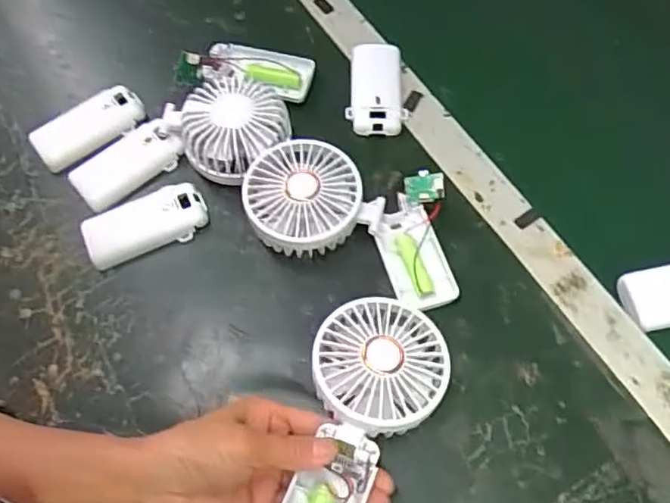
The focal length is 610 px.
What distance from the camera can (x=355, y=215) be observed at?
0.452 meters

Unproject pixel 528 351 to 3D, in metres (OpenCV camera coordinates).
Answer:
(0.139, 0.072, 0.437)

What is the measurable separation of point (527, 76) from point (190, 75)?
768mm

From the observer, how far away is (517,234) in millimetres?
480

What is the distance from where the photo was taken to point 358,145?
1.698 ft

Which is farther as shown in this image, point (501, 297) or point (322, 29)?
point (322, 29)

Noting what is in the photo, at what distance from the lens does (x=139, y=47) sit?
57.5cm

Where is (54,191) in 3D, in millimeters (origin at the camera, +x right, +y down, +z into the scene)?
(-235, -50, 509)

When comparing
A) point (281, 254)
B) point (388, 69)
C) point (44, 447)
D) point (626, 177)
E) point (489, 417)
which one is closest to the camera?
point (44, 447)

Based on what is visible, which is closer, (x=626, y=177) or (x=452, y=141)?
(x=452, y=141)

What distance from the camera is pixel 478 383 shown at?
0.427 m

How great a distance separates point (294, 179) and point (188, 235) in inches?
3.92

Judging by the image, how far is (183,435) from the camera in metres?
0.341

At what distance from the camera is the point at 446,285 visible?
0.450 m

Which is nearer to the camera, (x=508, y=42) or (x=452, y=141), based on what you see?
(x=452, y=141)

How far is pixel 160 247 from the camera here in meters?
0.480

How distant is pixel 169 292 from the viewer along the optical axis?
1.524 feet

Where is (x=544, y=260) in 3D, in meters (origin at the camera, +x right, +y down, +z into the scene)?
(0.162, 0.007, 0.469)

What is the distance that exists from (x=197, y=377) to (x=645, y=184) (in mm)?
719

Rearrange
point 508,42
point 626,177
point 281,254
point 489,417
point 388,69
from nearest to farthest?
1. point 489,417
2. point 281,254
3. point 388,69
4. point 626,177
5. point 508,42

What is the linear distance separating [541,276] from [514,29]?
2.326 ft

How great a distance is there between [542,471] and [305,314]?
193mm

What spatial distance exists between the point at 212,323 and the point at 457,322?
0.181m
